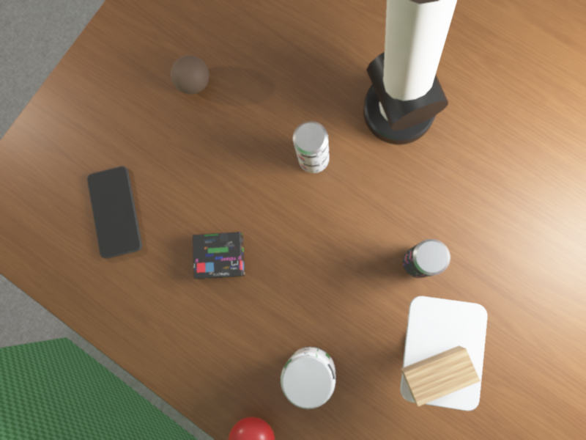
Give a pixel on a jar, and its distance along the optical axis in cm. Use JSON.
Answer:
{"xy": [308, 378], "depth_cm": 79.5}

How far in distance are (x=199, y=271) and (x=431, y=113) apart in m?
0.46

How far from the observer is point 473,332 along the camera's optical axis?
0.77 meters

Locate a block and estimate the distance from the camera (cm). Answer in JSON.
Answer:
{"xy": [440, 375], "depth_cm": 72.6}

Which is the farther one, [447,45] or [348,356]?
[447,45]

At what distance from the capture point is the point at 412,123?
0.87 metres

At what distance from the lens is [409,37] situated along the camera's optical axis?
598 mm

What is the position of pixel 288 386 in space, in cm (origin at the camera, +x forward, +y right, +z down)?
(79.5, -0.7, 24.2)

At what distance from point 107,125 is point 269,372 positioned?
530 millimetres

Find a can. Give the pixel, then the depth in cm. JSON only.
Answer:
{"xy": [311, 146], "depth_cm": 82.6}

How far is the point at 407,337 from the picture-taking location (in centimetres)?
77.8

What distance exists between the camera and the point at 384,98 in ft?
2.72

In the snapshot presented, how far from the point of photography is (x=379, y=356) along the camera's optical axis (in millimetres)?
906

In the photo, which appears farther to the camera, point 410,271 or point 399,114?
point 410,271

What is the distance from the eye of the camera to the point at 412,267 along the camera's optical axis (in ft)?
2.70

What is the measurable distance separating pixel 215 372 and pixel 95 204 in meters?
0.36

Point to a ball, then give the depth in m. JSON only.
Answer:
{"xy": [190, 75], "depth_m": 0.932}

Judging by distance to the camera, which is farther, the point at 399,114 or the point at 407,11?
the point at 399,114

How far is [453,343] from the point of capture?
772mm

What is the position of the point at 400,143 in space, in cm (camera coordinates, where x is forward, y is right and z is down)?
(93.8, 18.4, -13.2)

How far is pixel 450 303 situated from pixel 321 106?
1.353 ft
